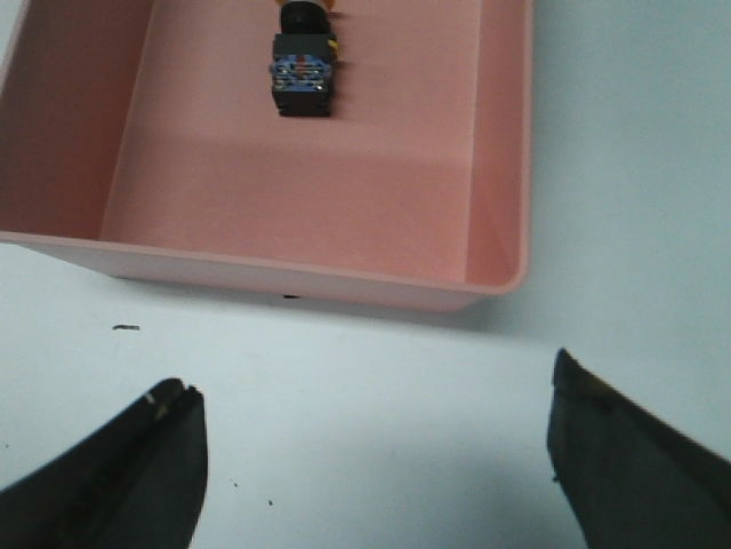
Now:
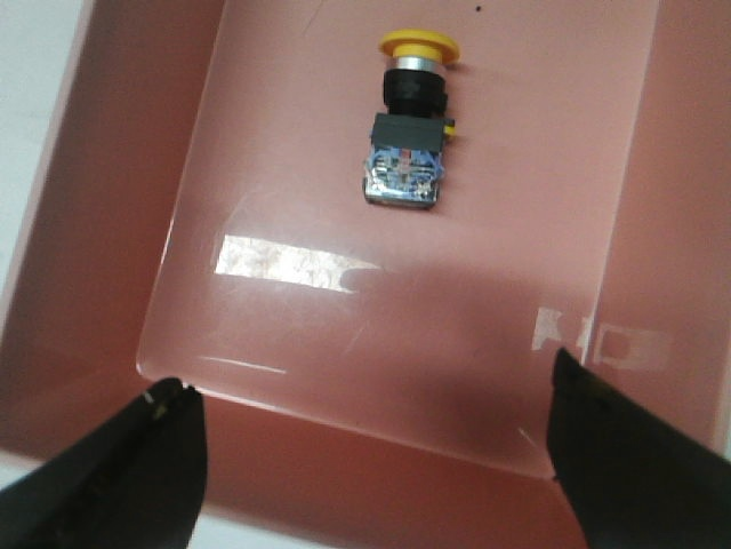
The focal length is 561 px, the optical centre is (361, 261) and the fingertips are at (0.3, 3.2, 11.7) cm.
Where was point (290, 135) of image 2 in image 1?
[214, 74]
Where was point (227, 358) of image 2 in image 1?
[173, 246]
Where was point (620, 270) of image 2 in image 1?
[484, 146]
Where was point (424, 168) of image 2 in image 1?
[316, 68]
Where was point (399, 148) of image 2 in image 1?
[294, 54]
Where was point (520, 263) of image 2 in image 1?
[408, 147]
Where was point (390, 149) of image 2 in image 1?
[287, 57]
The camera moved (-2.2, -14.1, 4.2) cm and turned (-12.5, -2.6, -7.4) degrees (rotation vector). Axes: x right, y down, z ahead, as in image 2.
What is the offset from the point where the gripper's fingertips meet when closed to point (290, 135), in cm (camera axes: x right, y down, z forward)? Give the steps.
Same point in image 1: (214, 74)
Lens distortion: small
With the camera's turn undone = (214, 74) rotated by (12.5, 2.6, 7.4) degrees = (263, -90)
Parallax in y = -90 − 135 = -225 px
Pixels from centre = -90 − 261 = -351 px
Depth = (focal length × move down − pixels from centre × move ahead) / parallax = (561 × (-14.1) − (-351) × 4.2) / (-225) = (-7910.1 − (-1474.2)) / (-225) = -6435.9 / (-225) = 28.6 cm
Right of the camera = (x − centre x) × depth / focal length = (290 − 361) × 28.6 / 561 = -3.6 cm
Down from the camera = (y − centre y) × depth / focal length = (135 − 261) × 28.6 / 561 = -6.4 cm
Offset = (right, down, depth) − fingertips = (-3.6, -6.4, 28.6) − (0.3, 3.2, 11.7) = (-3.9, -9.6, 16.9) cm
Between the fingers? no
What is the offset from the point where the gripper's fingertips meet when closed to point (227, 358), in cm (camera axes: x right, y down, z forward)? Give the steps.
Same point in image 1: (173, 246)
Lens distortion: small
With the camera's turn undone = (173, 246) rotated by (12.5, 2.6, 7.4) degrees = (207, 99)
Parallax in y = 99 − 358 = -259 px
Pixels from centre = 99 − 261 = -162 px
Depth = (focal length × move down − pixels from centre × move ahead) / parallax = (561 × (-14.1) − (-162) × 4.2) / (-259) = (-7910.1 − (-680.4)) / (-259) = -7229.7 / (-259) = 27.9 cm
Right of the camera = (x − centre x) × depth / focal length = (227 − 361) × 27.9 / 561 = -6.7 cm
Down from the camera = (y − centre y) × depth / focal length = (358 − 261) × 27.9 / 561 = 4.8 cm
Offset = (right, down, depth) − fingertips = (-6.7, 4.8, 27.9) − (0.3, 3.2, 11.7) = (-7.0, 1.6, 16.2) cm
Between the fingers? no
